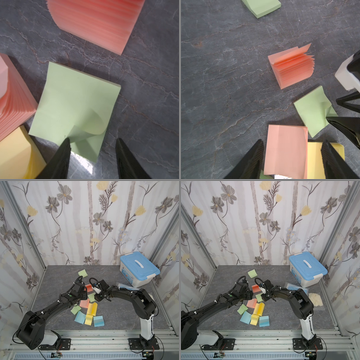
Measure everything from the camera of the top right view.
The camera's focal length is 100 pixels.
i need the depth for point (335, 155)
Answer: 6.4 cm.
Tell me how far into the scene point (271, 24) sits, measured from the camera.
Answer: 25.6 cm.
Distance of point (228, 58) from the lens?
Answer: 23.5 cm.
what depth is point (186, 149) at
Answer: 20.0 cm.
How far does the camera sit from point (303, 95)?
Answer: 21.7 cm.
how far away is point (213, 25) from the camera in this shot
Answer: 25.3 cm.
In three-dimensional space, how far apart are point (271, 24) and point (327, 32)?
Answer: 15.5 cm.
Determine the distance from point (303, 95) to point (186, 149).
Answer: 22.8 cm.
